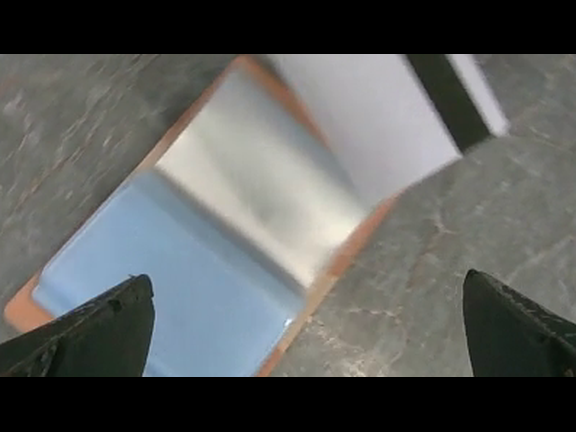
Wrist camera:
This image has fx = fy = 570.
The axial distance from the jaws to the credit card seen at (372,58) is 0.067 metres.
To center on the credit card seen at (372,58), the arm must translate right.
